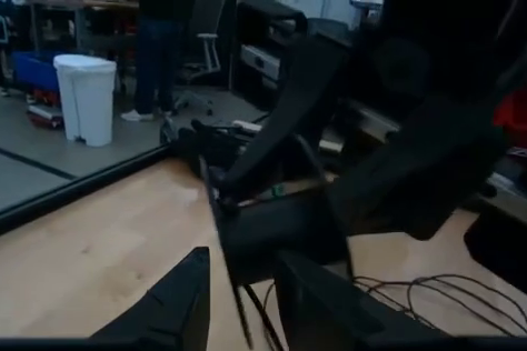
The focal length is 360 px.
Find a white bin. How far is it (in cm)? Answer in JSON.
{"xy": [87, 72], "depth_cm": 239.6}
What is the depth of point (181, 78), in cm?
349.8
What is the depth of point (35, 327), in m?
0.28
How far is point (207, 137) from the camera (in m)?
0.58
